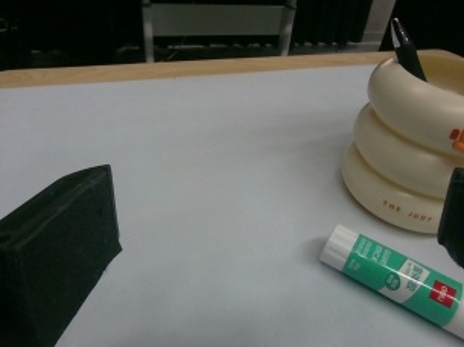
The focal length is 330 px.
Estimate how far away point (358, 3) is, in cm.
248.5
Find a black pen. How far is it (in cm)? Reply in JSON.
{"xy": [403, 47], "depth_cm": 20.3}
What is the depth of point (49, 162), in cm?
24.8
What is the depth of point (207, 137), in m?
0.296
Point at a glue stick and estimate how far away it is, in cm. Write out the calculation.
Position in the image: (449, 302)
Opposite edges: (410, 309), (431, 270)
Size in the image = sqrt((431 - 410)**2 + (309 - 270)**2) = 44 px
Physical size ~ 2.3 cm
Distance from the camera = focal length * physical size / size in the image = 330 * 2.3 / 44 = 17.2 cm
